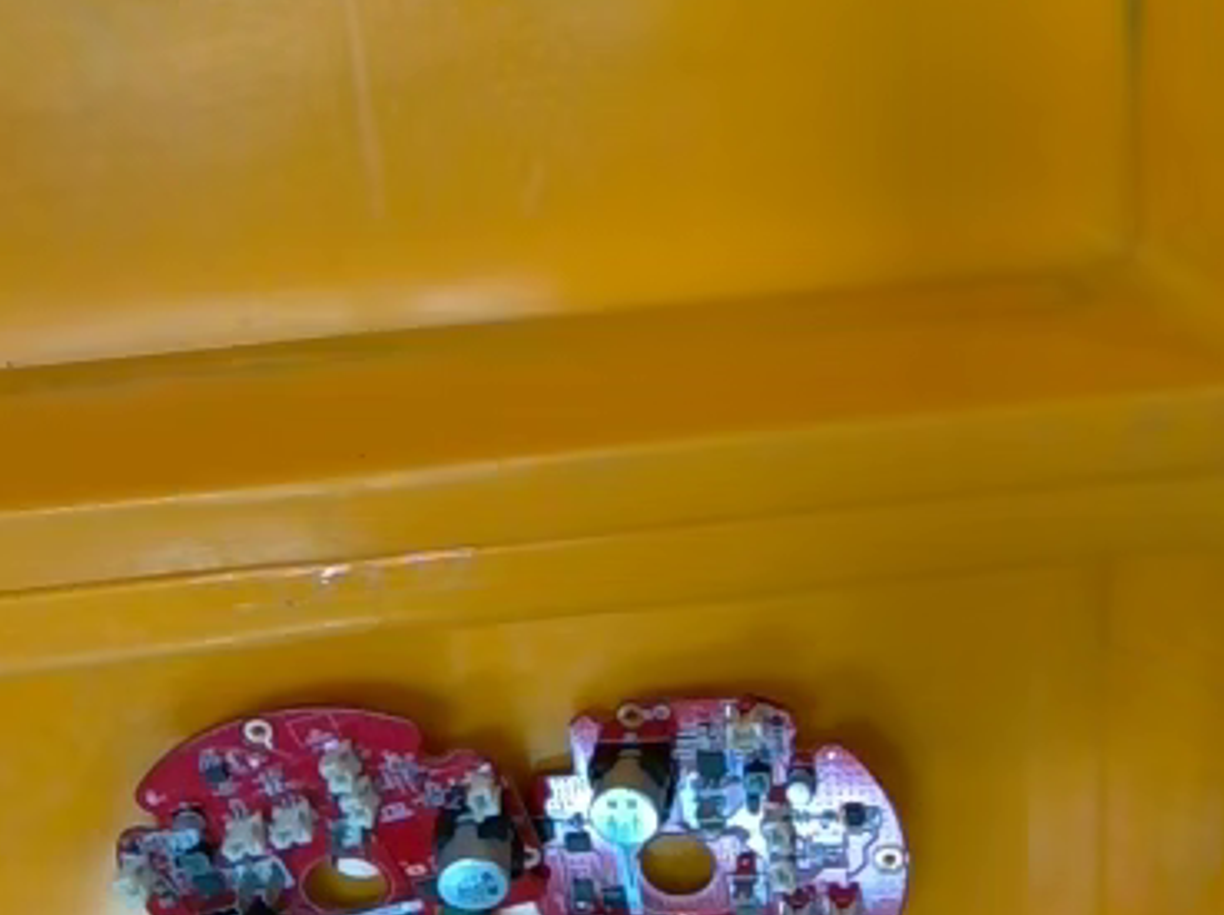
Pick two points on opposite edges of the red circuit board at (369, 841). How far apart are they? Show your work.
Real size ≈ 9.3 cm
Endpoints: (117, 854), (534, 834)
Size in the image = sqrt((534 - 117)^2 + (854 - 834)^2) = 417 px
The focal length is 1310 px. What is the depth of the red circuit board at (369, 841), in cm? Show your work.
Distance = focal length * real size / size in the image = 1310 * 9.3 / 417 = 29.2 cm
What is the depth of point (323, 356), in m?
0.262
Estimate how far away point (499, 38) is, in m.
0.251
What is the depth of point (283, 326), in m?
0.266
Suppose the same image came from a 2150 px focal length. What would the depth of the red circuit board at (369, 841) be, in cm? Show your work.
Distance = focal length * real size / size in the image = 2150 * 9.3 / 417 = 47.9 cm
